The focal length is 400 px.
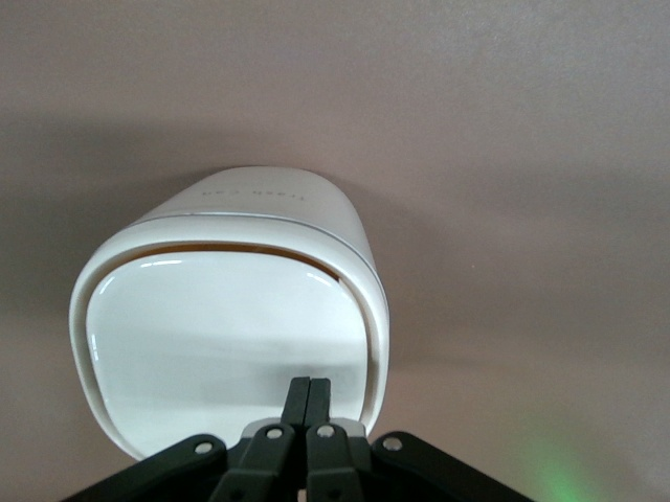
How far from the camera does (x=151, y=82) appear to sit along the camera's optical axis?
0.241m

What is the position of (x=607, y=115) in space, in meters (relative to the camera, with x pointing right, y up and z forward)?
(0.170, 0.086, 0.253)

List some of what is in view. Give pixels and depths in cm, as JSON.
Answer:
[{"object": "bin", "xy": [236, 302], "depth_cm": 14.4}]

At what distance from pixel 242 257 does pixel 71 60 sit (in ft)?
0.644

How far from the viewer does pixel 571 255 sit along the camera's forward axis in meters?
0.292

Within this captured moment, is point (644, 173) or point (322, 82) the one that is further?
point (644, 173)

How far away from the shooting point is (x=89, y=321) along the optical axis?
0.483 ft

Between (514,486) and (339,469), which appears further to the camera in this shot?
(514,486)

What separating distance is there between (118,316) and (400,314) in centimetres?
20.8

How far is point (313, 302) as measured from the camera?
14.4 cm

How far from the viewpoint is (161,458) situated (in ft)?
0.322

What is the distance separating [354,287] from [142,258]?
0.243 ft

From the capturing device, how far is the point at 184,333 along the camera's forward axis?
14.9cm

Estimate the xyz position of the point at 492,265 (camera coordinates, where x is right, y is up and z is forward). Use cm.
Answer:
(11.1, -1.0, 29.4)

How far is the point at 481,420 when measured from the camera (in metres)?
0.356

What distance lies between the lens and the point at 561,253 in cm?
29.1

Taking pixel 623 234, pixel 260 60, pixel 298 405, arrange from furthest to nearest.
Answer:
pixel 623 234
pixel 260 60
pixel 298 405

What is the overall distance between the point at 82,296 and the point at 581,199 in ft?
0.967
